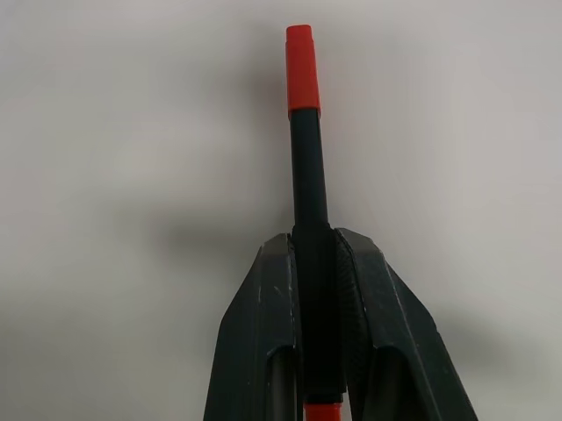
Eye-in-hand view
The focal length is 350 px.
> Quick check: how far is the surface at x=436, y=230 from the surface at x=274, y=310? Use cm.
Approximately 7.3 cm.
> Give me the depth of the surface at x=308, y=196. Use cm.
Approximately 9.6 cm.
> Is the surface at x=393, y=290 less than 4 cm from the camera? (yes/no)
No.
